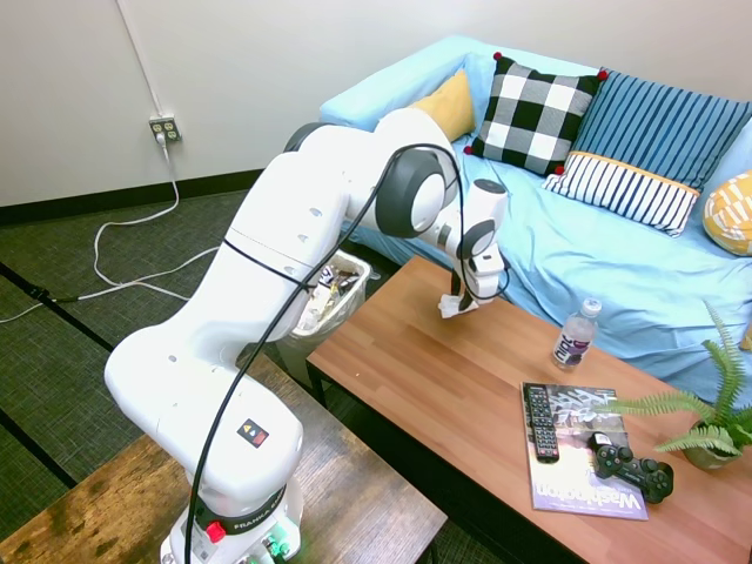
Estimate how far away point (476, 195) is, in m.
0.896
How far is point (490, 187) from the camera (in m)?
0.904
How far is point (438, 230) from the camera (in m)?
0.893
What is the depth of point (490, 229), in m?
0.889
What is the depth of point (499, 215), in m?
0.927
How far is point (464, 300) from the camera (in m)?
1.098
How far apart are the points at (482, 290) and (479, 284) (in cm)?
1.7
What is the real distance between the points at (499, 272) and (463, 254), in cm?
13.8
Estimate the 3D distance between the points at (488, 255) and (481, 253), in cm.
7.8
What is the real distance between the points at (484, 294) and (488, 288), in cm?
1.6
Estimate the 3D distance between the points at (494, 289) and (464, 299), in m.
0.115
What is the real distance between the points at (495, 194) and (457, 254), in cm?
13.9
